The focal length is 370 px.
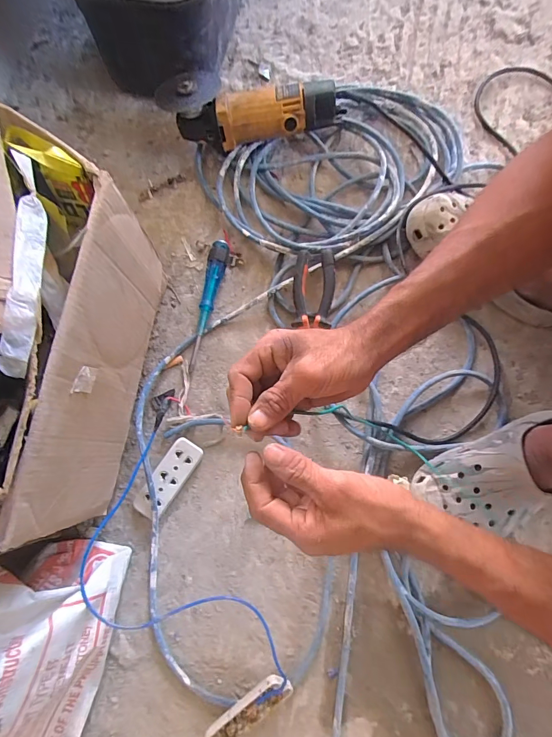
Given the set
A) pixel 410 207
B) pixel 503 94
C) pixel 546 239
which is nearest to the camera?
pixel 546 239

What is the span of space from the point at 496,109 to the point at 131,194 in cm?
60.1

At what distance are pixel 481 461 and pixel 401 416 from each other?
107 millimetres

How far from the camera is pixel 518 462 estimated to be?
0.433m

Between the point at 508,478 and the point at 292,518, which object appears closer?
the point at 292,518

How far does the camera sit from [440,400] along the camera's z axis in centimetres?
52.9

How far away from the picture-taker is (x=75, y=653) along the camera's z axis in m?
0.374

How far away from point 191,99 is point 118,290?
319mm

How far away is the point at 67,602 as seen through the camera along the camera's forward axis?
377 mm

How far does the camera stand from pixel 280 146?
2.044ft

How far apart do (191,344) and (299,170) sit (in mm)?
324

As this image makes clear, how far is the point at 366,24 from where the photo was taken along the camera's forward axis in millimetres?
685

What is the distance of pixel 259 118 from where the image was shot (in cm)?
55.5

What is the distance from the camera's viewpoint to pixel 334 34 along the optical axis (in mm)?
681

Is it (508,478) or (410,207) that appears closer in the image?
(508,478)

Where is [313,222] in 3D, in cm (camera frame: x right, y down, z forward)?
(5.4, -21.6, 57.6)

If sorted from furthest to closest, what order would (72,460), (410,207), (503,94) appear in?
1. (503,94)
2. (410,207)
3. (72,460)

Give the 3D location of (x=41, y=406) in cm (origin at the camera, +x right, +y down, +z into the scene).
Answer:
(-20.2, 3.4, 30.6)

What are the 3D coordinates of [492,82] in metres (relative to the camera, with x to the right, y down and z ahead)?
(0.347, -0.460, 0.655)

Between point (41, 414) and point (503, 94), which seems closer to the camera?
point (41, 414)

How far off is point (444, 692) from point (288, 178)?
2.422 feet

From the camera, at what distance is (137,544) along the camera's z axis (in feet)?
1.532

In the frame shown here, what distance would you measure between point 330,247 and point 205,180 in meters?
0.232
